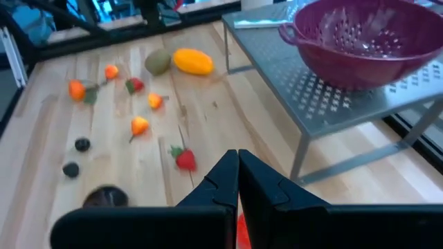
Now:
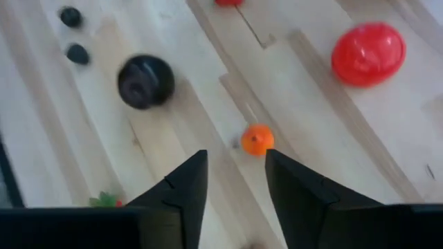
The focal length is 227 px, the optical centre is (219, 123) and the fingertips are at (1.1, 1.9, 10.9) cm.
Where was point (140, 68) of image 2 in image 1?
[105, 195]
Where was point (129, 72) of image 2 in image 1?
[97, 196]
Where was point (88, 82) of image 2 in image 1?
[66, 192]
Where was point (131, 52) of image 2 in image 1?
[109, 180]
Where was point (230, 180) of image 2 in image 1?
out of view
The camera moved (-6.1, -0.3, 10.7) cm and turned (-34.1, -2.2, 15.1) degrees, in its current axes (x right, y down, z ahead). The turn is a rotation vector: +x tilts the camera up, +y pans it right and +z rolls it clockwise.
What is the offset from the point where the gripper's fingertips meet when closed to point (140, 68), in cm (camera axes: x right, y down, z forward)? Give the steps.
Same point in image 1: (105, 195)
Lens distortion: small
Without the rotation = (105, 195) rotated by (34.1, 2.2, -15.1) degrees = (124, 83)
Parallax in x = 124 - 140 = -16 px
Pixels from centre = 124 - 219 = -95 px
Depth = (focal length * move right - pixels from centre * move ahead) / parallax = (227 * (-6.1) - (-95) * 10.7) / (-16) = (-1384.7 - (-1016.5)) / (-16) = -368.2 / (-16) = 23.0 cm
Right of the camera = (x - centre x) * depth / focal length = (140 - 219) * 23.0 / 227 = -8.0 cm
Down from the camera = (y - centre y) * depth / focal length = (68 - 123) * 23.0 / 227 = -5.6 cm
From the fingertips = (right, down, depth) - fingertips = (-8.0, -5.6, 23.0) - (1.1, 1.9, 10.9) = (-9.1, -7.5, 12.1) cm
Would the fingertips close on that exact spot? no
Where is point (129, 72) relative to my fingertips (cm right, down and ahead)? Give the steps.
Same point in image 1: (97, 196)
Lens distortion: small, but the point shifts too little to triangulate reliably
Estimated depth ≈ 21.9 cm
Right of the camera = (x - centre x) * depth / focal length = (129 - 219) * 21.9 / 227 = -8.7 cm
Down from the camera = (y - centre y) * depth / focal length = (72 - 123) * 21.9 / 227 = -4.9 cm
From the fingertips = (right, down, depth) - fingertips = (-8.7, -4.9, 21.9) - (1.1, 1.9, 10.9) = (-9.8, -6.8, 11.0) cm
Would the fingertips close on that exact spot? no
